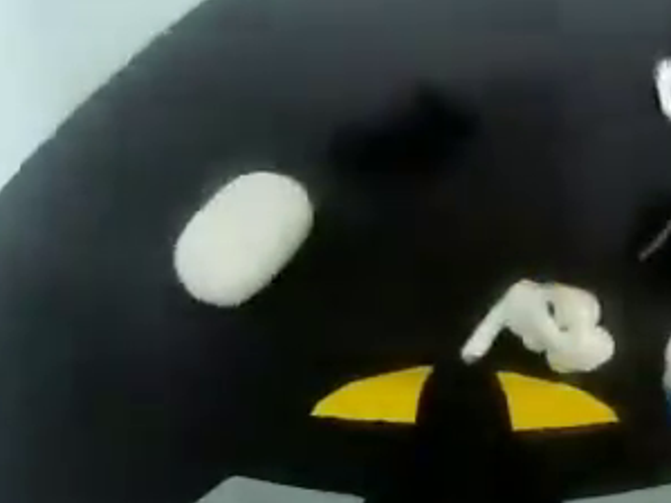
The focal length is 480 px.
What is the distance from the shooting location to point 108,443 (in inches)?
6.75

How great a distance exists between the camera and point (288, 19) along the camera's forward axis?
0.363 m

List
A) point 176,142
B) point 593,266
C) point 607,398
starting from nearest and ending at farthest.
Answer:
point 607,398
point 593,266
point 176,142

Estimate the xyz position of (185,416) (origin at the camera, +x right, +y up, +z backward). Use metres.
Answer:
(-0.060, -0.063, -0.168)

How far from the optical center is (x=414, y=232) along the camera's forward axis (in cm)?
18.3

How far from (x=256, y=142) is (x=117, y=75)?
10.63 inches

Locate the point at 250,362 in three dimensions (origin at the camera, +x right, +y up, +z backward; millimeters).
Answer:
(-33, -42, -173)

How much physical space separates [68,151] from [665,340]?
41.5 centimetres

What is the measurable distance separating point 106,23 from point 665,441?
0.558 meters

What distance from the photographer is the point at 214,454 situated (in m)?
0.155

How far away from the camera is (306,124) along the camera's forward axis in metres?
0.253

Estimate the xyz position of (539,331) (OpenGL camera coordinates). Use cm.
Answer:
(5.7, -2.5, -12.7)

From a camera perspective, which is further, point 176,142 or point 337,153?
point 176,142

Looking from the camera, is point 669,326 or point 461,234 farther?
point 461,234

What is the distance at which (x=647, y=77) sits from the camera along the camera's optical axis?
0.188 metres

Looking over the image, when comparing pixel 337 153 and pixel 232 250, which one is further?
pixel 337 153

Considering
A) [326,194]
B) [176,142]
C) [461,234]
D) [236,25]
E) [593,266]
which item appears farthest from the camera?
[236,25]

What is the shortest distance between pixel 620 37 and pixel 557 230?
0.149 m

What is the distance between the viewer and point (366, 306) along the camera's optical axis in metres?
0.171

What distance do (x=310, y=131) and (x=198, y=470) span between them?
17.4 cm

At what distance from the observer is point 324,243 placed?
196 millimetres

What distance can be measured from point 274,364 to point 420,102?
14.9 centimetres

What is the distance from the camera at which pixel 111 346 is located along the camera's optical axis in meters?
0.203
